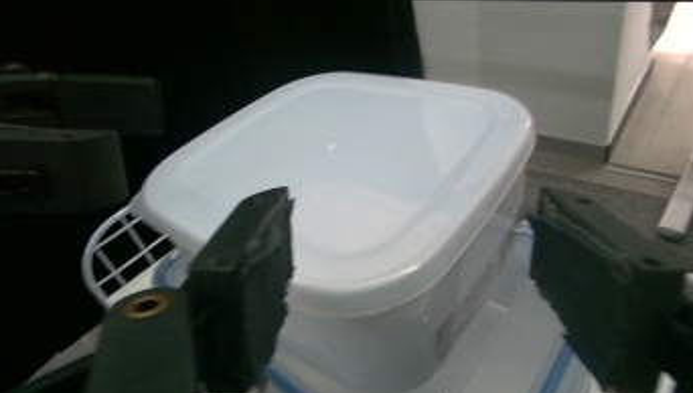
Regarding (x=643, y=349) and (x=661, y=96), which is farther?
(x=661, y=96)

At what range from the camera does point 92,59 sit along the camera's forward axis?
100.5 centimetres

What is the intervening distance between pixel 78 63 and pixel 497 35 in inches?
48.91

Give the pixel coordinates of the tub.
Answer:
(353, 173)

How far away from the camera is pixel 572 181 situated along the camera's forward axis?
59.54 inches

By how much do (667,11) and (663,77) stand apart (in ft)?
3.682

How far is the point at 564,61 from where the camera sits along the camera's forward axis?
4.604 ft

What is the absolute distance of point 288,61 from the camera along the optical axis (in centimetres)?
136.6

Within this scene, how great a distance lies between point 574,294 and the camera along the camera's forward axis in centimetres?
7.6

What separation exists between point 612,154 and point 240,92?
1.325 m

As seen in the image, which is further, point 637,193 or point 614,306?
point 637,193

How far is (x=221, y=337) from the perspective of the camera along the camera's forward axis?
0.253 ft

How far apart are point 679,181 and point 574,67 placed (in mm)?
503

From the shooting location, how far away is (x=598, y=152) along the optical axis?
1535mm

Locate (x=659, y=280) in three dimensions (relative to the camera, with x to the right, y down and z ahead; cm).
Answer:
(4.5, 1.2, 6.0)

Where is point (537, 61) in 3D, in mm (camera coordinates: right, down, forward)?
(655, -461, 1458)

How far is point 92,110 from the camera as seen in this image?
187 mm
